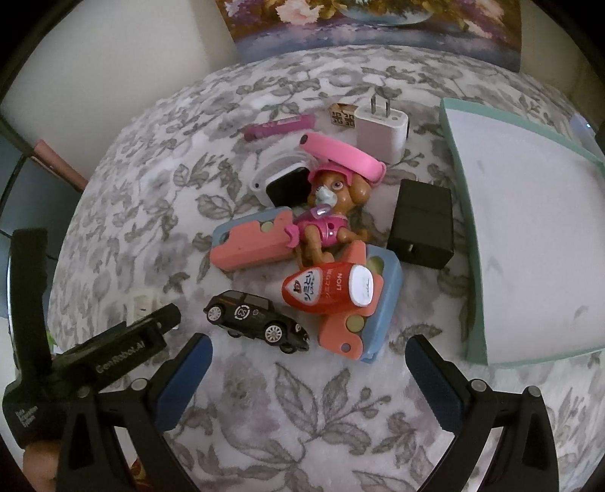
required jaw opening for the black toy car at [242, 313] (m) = 0.03
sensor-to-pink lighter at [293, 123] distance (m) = 0.21
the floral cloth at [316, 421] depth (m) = 0.13
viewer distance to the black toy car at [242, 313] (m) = 0.14
